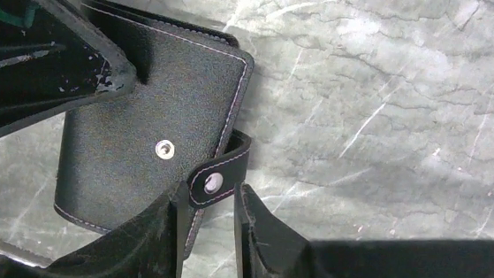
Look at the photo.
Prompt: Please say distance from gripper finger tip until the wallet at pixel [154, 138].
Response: 1.6 inches in a straight line.

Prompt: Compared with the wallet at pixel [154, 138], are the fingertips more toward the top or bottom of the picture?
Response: The fingertips are closer to the bottom edge than the wallet at pixel [154, 138].

